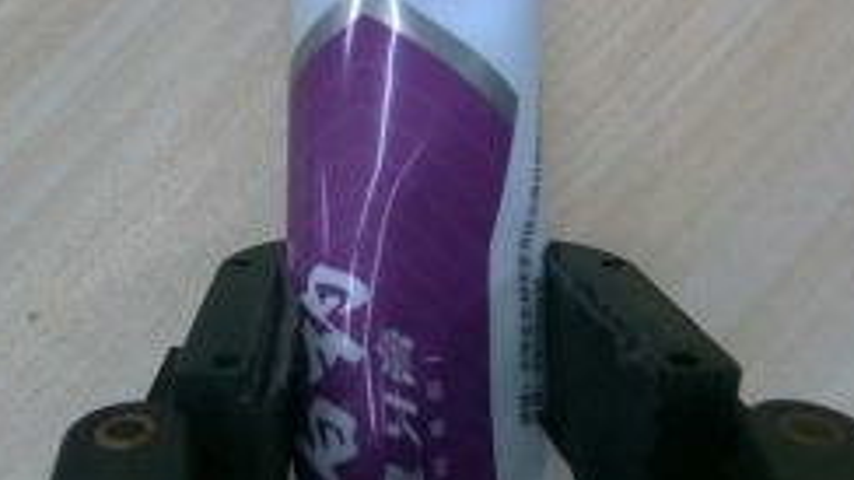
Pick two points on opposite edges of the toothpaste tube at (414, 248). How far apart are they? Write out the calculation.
Physical size: about 2.9 cm
Endpoints: (287, 251), (545, 246)
Size in the image = sqrt((545 - 287)^2 + (251 - 246)^2) = 258 px
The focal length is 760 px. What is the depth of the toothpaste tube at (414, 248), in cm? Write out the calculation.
Depth = focal length * physical size / size in the image = 760 * 2.9 / 258 = 8.5 cm
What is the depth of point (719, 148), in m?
0.116
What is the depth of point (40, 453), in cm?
11.3
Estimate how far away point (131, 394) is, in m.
0.114
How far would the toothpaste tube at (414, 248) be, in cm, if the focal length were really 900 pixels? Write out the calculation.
Depth = focal length * physical size / size in the image = 900 * 2.9 / 258 = 10.1 cm
